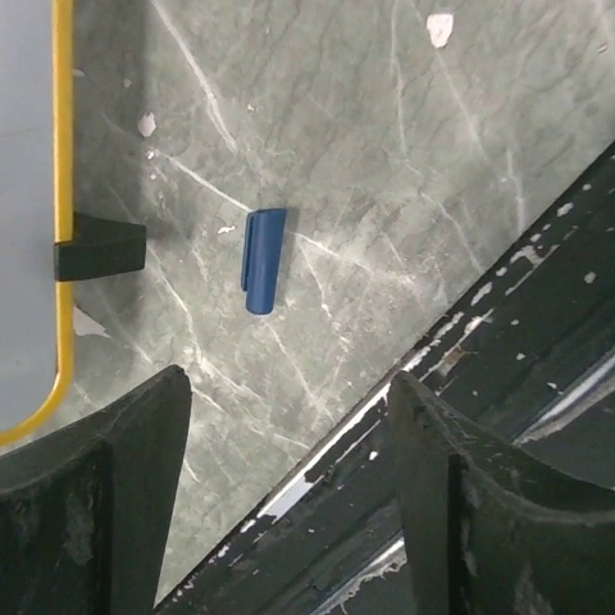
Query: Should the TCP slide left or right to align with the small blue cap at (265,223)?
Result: left
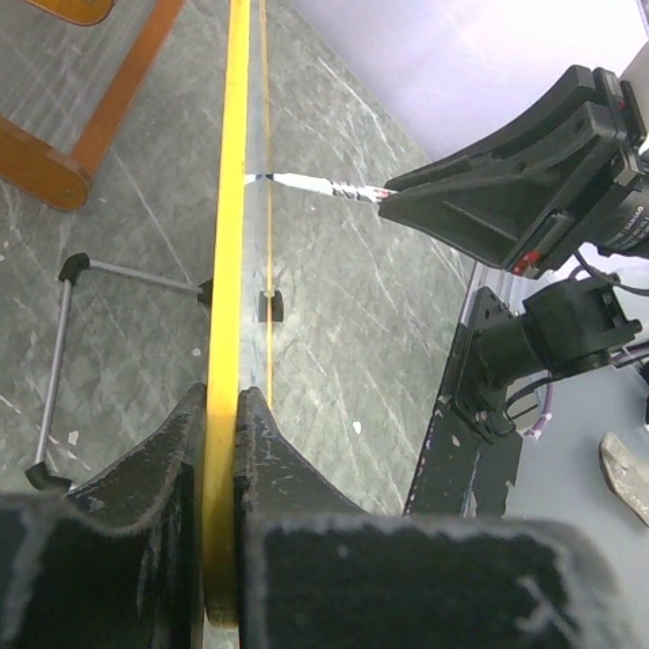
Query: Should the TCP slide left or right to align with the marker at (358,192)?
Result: right
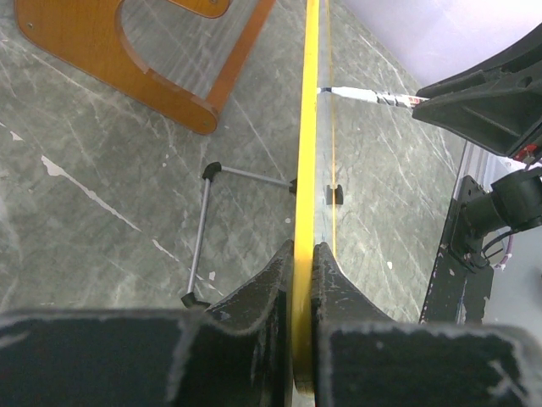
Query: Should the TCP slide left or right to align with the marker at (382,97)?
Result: right
